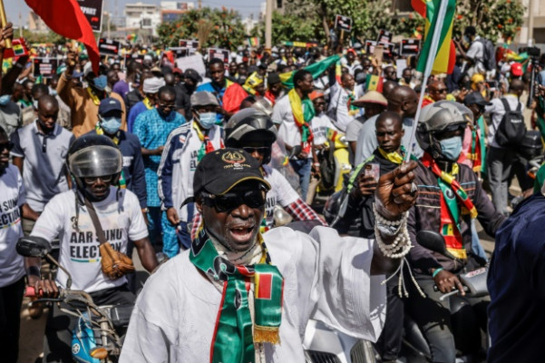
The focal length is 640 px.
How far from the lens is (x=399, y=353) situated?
14.7 feet

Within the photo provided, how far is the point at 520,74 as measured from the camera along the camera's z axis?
1114 centimetres

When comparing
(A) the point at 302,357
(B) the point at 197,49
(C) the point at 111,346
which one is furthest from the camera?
(B) the point at 197,49

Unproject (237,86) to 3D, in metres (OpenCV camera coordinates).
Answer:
(-0.55, -1.47, 9.92)

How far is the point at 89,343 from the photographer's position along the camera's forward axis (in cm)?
379

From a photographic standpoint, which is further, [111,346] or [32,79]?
[32,79]

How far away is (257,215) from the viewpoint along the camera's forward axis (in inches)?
99.1

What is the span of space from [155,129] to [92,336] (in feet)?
15.0

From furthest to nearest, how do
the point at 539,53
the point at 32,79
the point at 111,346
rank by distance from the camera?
the point at 32,79 > the point at 539,53 > the point at 111,346

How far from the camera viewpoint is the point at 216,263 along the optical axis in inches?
93.2

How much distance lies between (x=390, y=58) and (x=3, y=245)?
54.9 ft

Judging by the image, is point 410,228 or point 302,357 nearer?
point 302,357

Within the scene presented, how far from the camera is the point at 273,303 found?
2383 mm

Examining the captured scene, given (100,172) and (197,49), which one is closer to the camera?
(100,172)

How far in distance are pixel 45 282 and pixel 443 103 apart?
2.98m

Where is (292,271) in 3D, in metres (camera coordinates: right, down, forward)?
(0.08, 0.36, 2.54)

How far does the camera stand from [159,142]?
8080 millimetres

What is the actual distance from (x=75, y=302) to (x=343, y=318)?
188 centimetres

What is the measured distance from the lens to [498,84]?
17108 mm

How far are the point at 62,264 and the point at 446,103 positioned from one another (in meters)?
2.91

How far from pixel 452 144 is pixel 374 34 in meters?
32.6

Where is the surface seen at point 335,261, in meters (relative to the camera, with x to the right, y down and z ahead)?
(0.25, 0.32, 2.57)

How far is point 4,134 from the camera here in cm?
493
